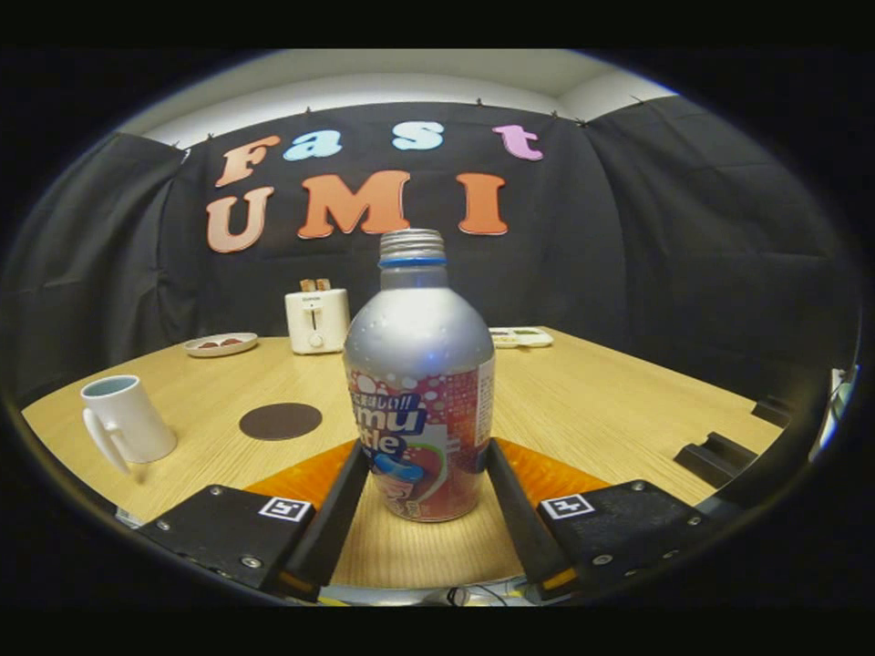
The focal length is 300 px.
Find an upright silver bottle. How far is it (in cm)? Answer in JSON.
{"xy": [418, 383], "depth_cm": 10.6}
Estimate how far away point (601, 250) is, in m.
0.82
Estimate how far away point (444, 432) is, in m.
0.11
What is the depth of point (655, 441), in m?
0.21
